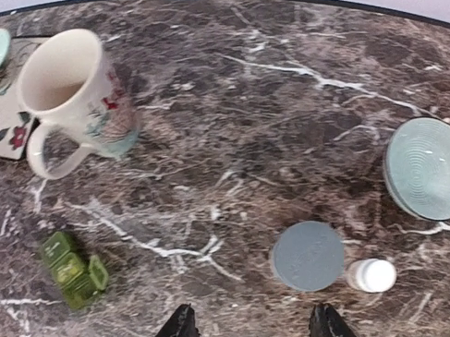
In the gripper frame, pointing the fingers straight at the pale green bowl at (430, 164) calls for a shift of 196 mm right and 56 mm down.
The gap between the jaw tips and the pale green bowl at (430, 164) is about 302 mm.
